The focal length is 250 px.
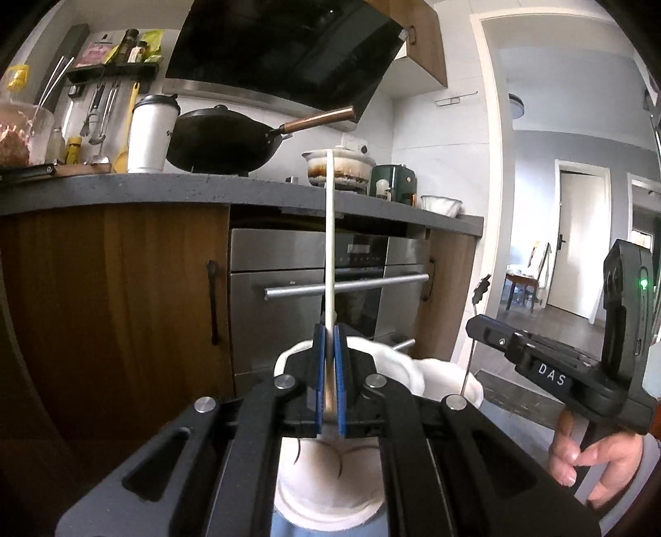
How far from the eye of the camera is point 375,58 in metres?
0.840

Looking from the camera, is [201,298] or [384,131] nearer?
[201,298]

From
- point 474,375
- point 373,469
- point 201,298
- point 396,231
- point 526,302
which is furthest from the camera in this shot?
point 526,302

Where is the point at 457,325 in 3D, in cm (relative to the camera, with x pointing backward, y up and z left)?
(-107.9, -25.7, -62.2)

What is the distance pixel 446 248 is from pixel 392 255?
1.028 feet

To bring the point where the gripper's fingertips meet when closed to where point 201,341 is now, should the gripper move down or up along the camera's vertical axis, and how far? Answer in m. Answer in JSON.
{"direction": "down", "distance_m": 0.092}

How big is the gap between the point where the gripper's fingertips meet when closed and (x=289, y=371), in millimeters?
44

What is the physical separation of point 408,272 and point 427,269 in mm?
108

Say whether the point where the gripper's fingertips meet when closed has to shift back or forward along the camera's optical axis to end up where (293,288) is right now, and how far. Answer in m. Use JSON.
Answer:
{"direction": "forward", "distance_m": 0.328}

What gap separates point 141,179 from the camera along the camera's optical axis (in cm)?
27.6

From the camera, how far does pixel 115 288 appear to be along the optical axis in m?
0.301

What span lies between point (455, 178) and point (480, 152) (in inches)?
7.54

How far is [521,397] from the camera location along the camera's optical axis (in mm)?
964

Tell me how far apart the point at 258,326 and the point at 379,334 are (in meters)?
0.375

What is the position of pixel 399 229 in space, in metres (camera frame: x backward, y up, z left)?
(-0.762, 0.130, -0.224)

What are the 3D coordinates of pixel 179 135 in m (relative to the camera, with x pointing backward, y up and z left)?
(-0.462, 0.319, 0.348)

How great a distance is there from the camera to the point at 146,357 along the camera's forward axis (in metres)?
0.348

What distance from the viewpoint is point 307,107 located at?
939mm

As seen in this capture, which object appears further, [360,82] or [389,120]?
[389,120]

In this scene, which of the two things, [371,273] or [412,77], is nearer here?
[371,273]

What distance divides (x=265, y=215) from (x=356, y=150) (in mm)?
919

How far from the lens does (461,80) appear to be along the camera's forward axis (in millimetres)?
914

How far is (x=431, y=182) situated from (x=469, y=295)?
60.2 cm

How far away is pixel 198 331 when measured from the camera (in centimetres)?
40.1

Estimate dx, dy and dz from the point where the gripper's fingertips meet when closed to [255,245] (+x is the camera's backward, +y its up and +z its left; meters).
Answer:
(-0.311, 0.080, 0.127)

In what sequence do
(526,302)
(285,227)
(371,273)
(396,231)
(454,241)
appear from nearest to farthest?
(285,227)
(371,273)
(396,231)
(454,241)
(526,302)

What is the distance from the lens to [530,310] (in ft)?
7.946
